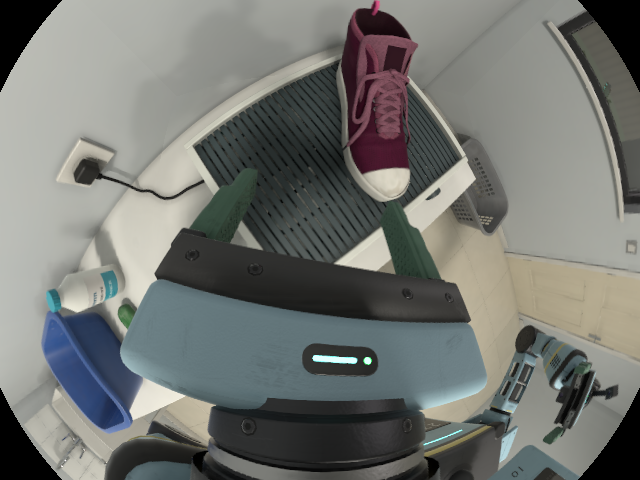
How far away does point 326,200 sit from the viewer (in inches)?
11.05

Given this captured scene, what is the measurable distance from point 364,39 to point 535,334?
31.71 inches

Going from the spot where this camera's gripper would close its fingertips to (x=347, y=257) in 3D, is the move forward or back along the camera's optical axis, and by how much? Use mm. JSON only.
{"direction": "forward", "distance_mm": 131}

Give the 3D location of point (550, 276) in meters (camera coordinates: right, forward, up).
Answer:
(1.811, 0.935, -0.287)

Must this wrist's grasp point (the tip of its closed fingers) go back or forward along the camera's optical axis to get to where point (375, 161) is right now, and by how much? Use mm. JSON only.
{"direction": "forward", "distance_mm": 82}

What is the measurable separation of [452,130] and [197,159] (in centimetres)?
161.4

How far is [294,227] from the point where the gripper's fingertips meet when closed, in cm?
13.4

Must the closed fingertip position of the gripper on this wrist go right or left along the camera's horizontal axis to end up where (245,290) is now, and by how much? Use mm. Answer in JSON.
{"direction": "left", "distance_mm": 22}

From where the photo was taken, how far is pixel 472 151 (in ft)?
3.525

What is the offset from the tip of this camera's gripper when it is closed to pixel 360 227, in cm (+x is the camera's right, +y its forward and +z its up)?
(5.4, 13.9, -1.5)

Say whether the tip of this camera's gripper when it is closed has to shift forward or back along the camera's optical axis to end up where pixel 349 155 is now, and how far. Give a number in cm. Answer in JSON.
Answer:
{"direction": "forward", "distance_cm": 10.4}

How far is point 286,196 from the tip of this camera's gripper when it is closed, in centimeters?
13.5

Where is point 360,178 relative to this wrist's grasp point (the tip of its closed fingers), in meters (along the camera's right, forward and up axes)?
(0.049, 0.107, 0.046)

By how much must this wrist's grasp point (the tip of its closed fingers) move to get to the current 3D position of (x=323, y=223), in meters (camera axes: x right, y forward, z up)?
(0.003, 0.133, -0.010)

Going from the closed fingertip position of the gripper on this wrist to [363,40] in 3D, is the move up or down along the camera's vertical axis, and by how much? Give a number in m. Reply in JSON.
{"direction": "up", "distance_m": 0.168}

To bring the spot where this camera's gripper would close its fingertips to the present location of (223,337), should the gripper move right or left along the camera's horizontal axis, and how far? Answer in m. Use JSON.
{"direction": "left", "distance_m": 0.024}

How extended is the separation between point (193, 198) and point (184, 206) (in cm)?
2.4

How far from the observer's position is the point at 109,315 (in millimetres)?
317

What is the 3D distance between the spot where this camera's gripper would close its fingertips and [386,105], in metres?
0.146

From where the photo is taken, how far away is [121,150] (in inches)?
8.85
